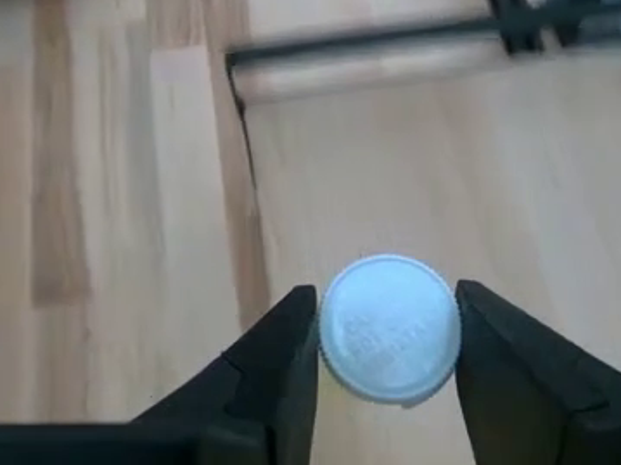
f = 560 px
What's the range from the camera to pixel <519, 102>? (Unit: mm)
240 mm

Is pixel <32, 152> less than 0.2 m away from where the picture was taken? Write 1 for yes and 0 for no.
0

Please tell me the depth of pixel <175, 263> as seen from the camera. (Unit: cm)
37.3 cm

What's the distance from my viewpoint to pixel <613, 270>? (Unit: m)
0.216 m

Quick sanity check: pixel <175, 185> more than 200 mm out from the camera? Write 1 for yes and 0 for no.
1

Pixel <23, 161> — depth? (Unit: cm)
39.7 cm

